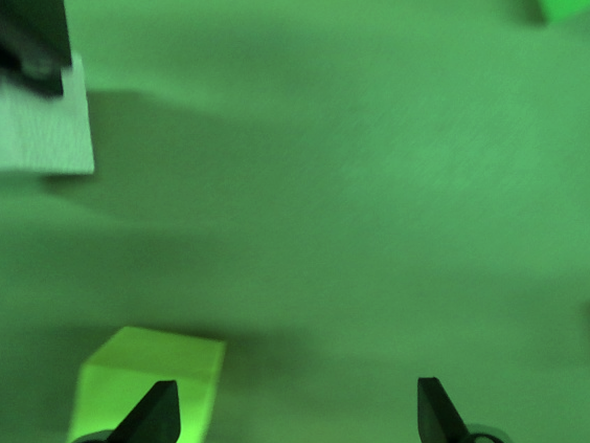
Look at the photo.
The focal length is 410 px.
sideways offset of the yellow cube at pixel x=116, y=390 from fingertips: left 94 mm
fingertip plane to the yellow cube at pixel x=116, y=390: 37 mm
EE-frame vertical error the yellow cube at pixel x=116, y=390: down 22 mm
